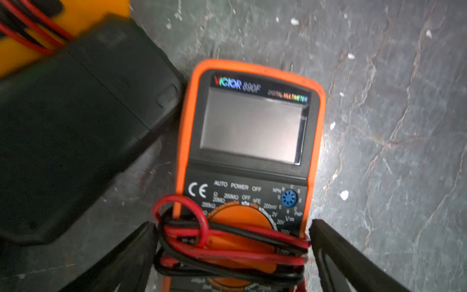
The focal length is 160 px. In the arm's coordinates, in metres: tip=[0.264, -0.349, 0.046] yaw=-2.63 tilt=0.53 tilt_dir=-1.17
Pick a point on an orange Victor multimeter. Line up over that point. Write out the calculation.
Orange Victor multimeter: at (249, 126)
Where the gripper would land: (233, 232)
Gap right in the image ≈ 0.008 m
Gap up in the image ≈ 0.056 m
Image right, in the arm's axes = (cos(yaw), sin(yaw)) = (cos(-2.63), sin(-2.63)) = (-0.872, -0.490)
Image up, in the arm's axes = (-sin(yaw), cos(yaw)) = (0.490, -0.872)
Move = gap right · image right + gap up · image up = 0.008 · (-0.872, -0.490) + 0.056 · (0.490, -0.872) = (0.020, -0.053) m
New position = tip + move = (0.264, -0.349) + (0.020, -0.053) = (0.284, -0.402) m
Length of the move = √(0.020² + (-0.053)²) = 0.057 m
Already lined up (within 0.02 m)? 0.057 ≥ 0.02, so no
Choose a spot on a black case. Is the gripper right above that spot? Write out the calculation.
Black case: at (76, 139)
Where the gripper would land: (233, 232)
Gap right in the image ≈ -0.085 m
Gap up in the image ≈ 0.051 m
Image right, in the arm's axes = (cos(yaw), sin(yaw)) = (cos(-2.63), sin(-2.63)) = (-0.872, -0.490)
Image up, in the arm's axes = (-sin(yaw), cos(yaw)) = (0.490, -0.872)
Move = gap right · image right + gap up · image up = -0.085 · (-0.872, -0.490) + 0.051 · (0.490, -0.872) = (0.099, -0.003) m
New position = tip + move = (0.264, -0.349) + (0.099, -0.003) = (0.363, -0.352) m
Length of the move = √(0.099² + (-0.003)²) = 0.099 m
Lined up (within 0.02 m)? 0.099 ≥ 0.02, so no
